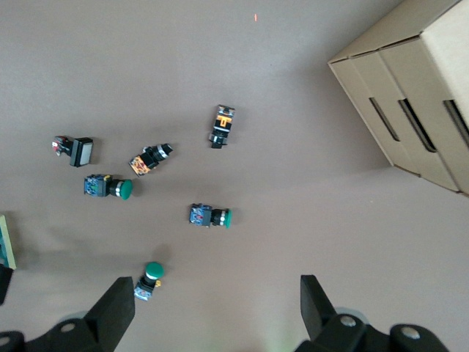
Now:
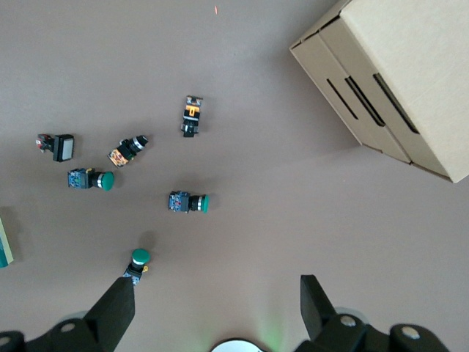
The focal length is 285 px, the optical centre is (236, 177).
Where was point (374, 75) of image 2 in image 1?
[445, 101]
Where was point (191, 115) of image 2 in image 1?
[222, 126]
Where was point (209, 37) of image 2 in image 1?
[246, 45]
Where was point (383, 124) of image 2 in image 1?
[434, 150]
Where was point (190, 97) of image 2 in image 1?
[222, 106]
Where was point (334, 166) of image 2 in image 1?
[363, 186]
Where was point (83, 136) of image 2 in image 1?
[103, 140]
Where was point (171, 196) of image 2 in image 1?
[192, 209]
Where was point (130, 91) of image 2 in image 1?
[157, 96]
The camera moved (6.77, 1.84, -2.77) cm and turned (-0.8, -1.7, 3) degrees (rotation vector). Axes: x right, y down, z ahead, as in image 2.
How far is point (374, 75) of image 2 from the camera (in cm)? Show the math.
In image 1: (445, 101)
Lens distortion: small
Without the rotation = (445, 101) rotated by (0.8, 1.7, -3) degrees = (455, 84)
Parallax in x = 455 - 374 = 81 px
Pixels from centre = 455 - 236 = 219 px
Depth = (focal length * move right - pixels from centre * move ahead) / parallax = (285 * 6.77 - 219 * (-2.77)) / 81 = (1929.45 - (-606.63)) / 81 = 2536.08 / 81 = 31.3 cm
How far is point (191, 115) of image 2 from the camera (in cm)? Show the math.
In image 1: (222, 126)
Lens distortion: small
Without the rotation = (222, 126) rotated by (0.8, 1.7, -3) degrees = (228, 123)
Parallax in x = 228 - 191 = 37 px
Pixels from centre = 228 - 236 = -8 px
Depth = (focal length * move right - pixels from centre * move ahead) / parallax = (285 * 6.77 - (-8) * (-2.77)) / 37 = (1929.45 - 22.16) / 37 = 1907.29 / 37 = 51.5 cm
